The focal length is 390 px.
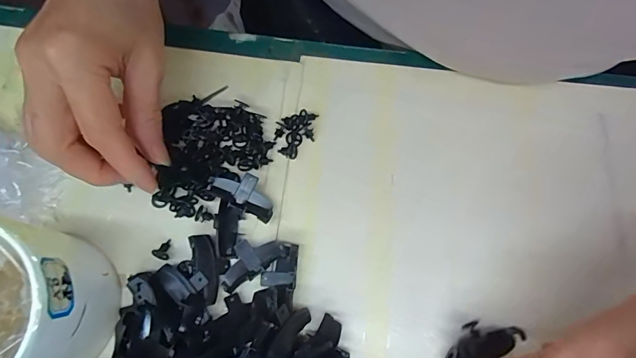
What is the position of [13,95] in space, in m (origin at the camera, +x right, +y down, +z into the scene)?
(-0.210, -0.058, 0.269)

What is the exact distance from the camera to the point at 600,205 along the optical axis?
255mm

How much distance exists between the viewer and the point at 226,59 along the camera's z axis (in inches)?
10.84

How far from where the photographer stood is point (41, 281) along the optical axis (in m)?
0.169

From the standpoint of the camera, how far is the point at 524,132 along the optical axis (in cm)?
26.5

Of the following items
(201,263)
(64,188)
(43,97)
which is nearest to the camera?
(43,97)

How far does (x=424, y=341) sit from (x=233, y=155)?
16.2 centimetres

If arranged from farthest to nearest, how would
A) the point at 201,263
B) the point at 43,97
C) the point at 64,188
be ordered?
1. the point at 64,188
2. the point at 201,263
3. the point at 43,97

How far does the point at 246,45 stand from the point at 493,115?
0.585 feet

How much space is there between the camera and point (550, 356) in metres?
0.177

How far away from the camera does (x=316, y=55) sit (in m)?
0.282

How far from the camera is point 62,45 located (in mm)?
172

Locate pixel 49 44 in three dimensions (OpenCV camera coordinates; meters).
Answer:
(-0.118, -0.059, 0.172)

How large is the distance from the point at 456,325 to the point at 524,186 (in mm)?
101

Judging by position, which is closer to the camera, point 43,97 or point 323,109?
point 43,97

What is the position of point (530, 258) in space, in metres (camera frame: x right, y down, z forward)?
(0.134, 0.050, 0.247)

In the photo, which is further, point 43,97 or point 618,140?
point 618,140

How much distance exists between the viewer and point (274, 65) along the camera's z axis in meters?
0.277

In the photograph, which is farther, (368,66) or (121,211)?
(368,66)

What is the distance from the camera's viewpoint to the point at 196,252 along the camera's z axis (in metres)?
0.231

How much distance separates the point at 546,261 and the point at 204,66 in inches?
10.20

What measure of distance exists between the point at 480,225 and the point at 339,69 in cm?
14.2

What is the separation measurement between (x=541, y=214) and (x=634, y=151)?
79mm
